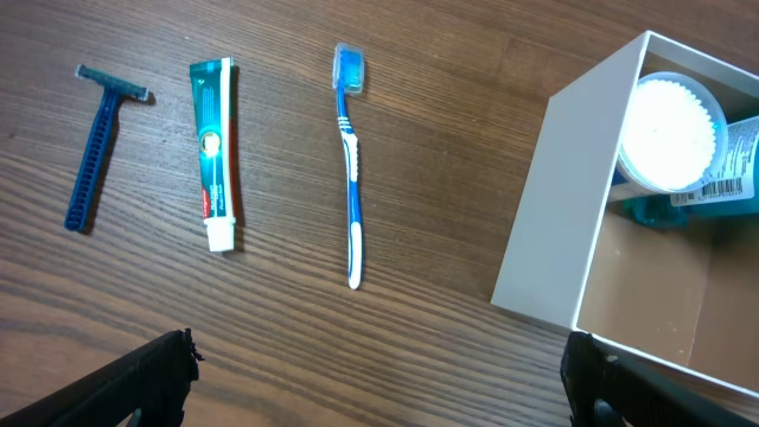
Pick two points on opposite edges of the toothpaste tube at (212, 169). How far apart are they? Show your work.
Physical size ~ 14.2 cm
Opposite edges: (211, 61), (214, 251)
Apparent size = sqrt((214 - 211)**2 + (251 - 61)**2) = 190 px
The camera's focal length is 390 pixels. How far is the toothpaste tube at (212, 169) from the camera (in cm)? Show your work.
Distance from the camera = focal length * physical size / apparent size = 390 * 14.2 / 190 = 29.1 cm
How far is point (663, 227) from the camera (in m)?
0.328
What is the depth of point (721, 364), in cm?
30.0
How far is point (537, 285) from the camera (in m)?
0.255
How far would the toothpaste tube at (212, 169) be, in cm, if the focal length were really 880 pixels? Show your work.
Distance from the camera = focal length * physical size / apparent size = 880 * 14.2 / 190 = 65.8 cm
